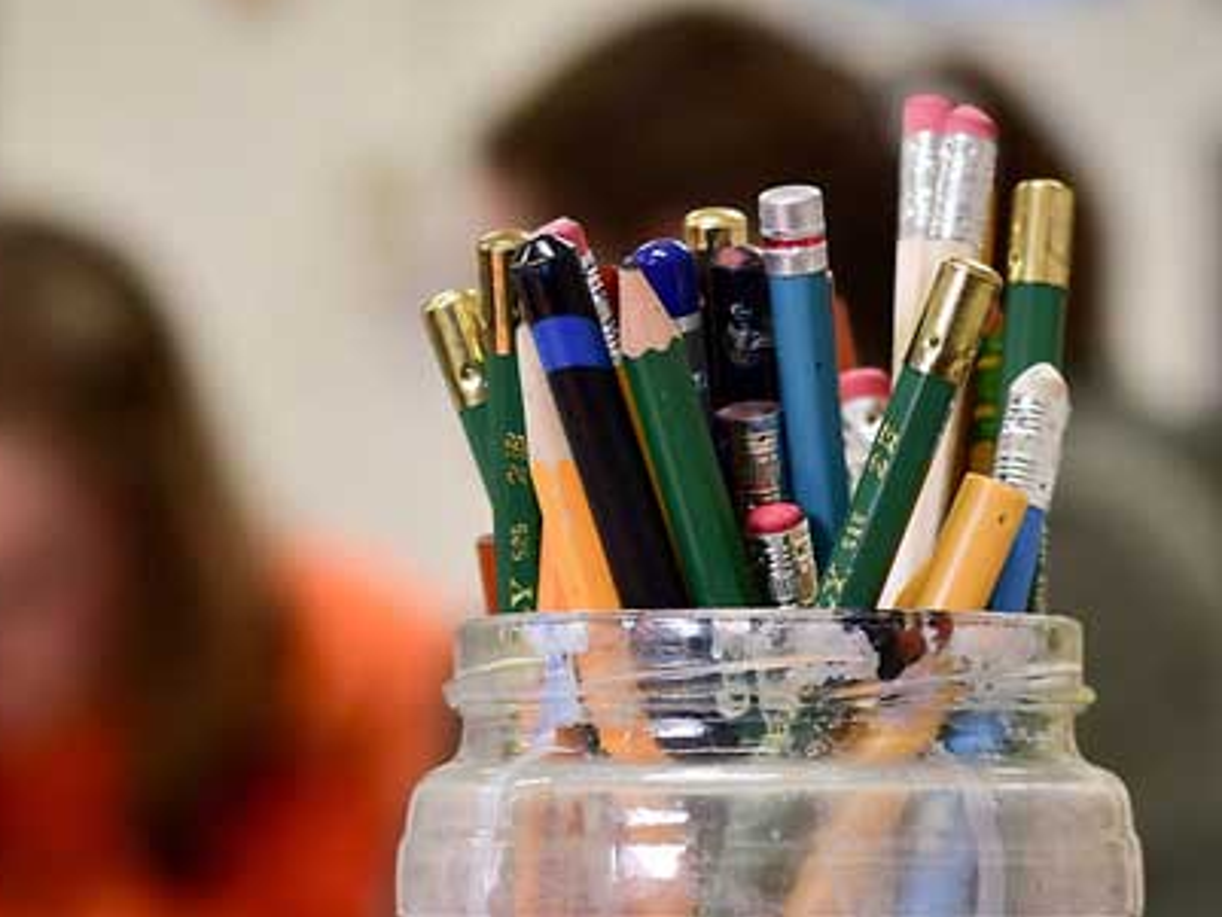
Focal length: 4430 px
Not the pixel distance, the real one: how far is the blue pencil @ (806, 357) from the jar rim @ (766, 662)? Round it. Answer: About 4 cm.
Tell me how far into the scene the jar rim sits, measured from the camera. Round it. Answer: About 54 cm.
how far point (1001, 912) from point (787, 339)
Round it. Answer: About 8 cm.
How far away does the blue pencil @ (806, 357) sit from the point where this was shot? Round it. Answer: About 55 cm.
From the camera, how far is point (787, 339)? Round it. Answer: About 55 cm.
